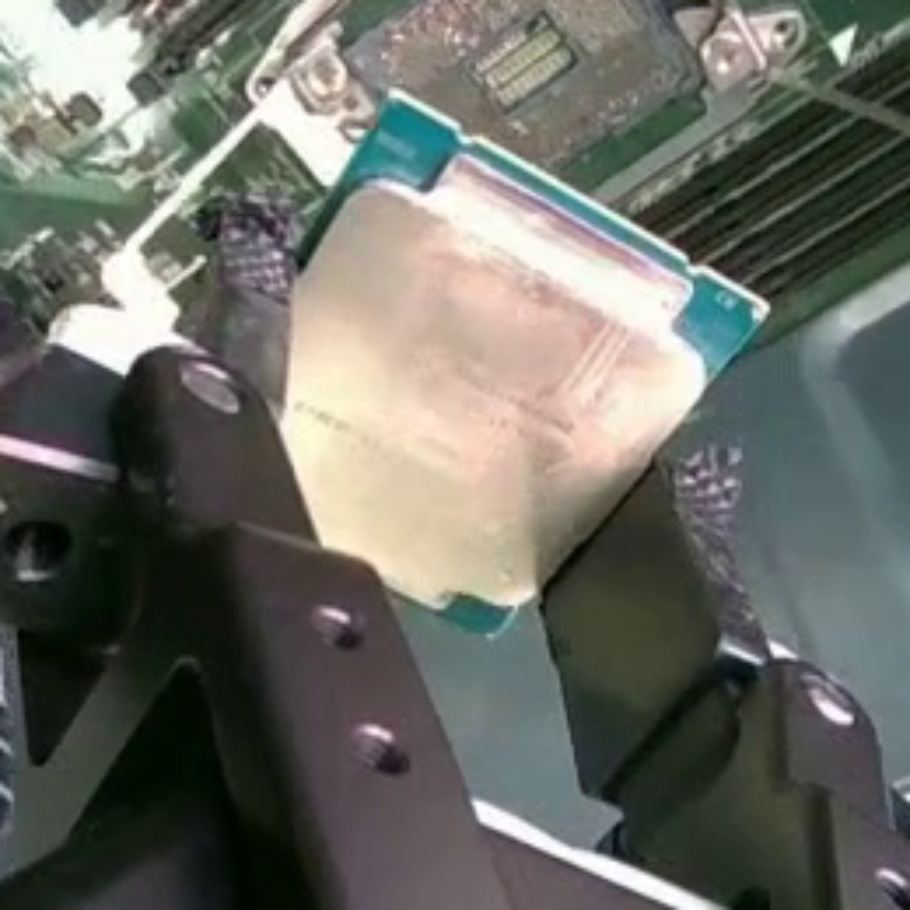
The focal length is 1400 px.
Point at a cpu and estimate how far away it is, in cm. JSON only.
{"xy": [509, 365], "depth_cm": 14.1}
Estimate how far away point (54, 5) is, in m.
0.291
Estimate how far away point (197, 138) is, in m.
0.306
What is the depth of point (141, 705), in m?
0.091
